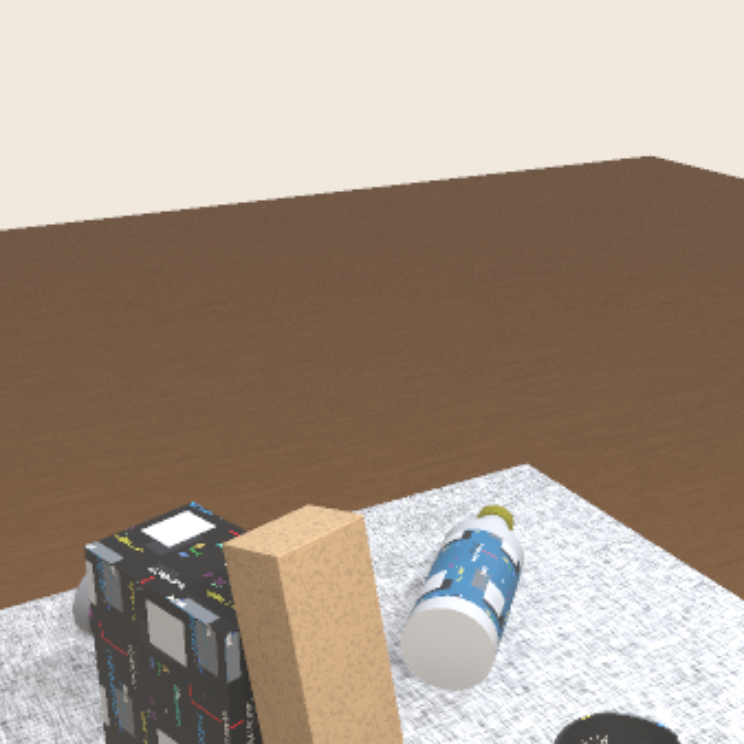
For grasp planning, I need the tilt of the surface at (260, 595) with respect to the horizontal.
approximately 90 deg
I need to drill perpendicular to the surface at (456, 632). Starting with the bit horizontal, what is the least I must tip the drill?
approximately 0 deg
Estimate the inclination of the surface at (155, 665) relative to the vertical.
approximately 0 deg
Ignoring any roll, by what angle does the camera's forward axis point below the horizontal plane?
approximately 21 deg
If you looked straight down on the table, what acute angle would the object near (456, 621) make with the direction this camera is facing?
approximately 16 deg
